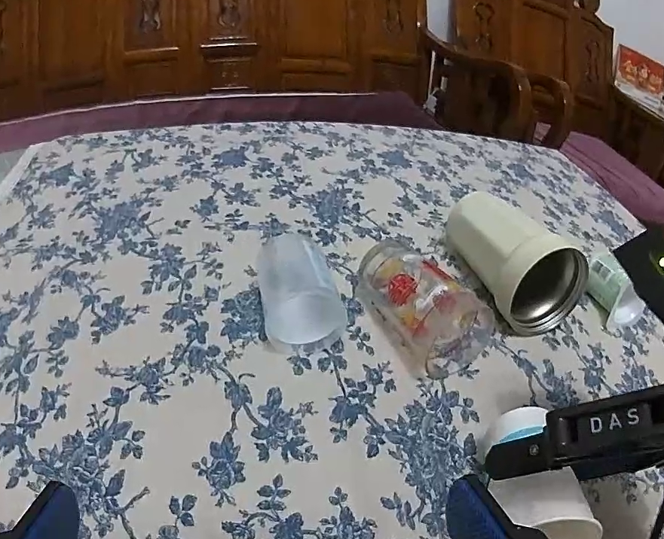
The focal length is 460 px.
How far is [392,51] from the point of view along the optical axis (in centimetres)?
133.0

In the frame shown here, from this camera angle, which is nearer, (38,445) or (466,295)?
(38,445)

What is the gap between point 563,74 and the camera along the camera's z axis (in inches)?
57.12

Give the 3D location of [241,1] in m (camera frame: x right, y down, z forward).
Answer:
(-0.227, -0.800, 1.180)

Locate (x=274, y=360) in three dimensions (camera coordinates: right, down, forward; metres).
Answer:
(-0.041, 0.066, 0.329)

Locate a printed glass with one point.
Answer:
[426, 309]

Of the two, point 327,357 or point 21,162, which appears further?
point 21,162

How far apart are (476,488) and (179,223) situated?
16.78 inches

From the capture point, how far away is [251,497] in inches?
9.49

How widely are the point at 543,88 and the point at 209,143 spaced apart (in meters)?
0.81

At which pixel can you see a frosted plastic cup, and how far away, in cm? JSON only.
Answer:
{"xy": [298, 301], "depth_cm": 33.8}

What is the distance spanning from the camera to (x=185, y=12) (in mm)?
1156

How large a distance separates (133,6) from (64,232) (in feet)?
3.40

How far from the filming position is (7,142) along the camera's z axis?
946 mm

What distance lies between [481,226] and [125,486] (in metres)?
0.36

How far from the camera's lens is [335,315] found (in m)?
0.34

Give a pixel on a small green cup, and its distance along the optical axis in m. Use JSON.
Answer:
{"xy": [615, 290], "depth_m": 0.411}

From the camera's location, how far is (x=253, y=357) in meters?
0.33

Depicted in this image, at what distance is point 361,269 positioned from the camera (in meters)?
0.38

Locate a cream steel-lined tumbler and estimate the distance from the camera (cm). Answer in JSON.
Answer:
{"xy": [521, 263], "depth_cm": 35.2}

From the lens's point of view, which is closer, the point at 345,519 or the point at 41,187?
the point at 345,519
